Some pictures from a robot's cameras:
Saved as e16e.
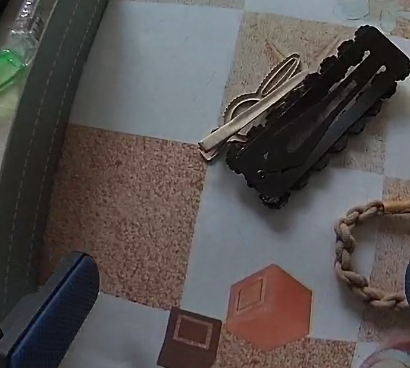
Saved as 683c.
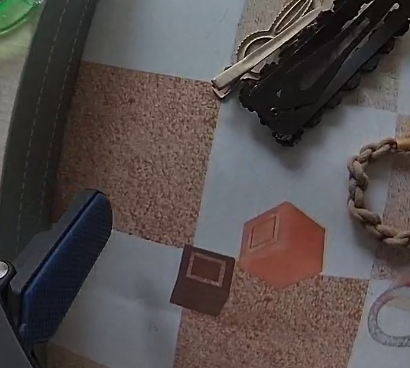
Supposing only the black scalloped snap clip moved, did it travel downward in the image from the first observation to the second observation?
no
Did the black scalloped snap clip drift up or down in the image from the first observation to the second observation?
up
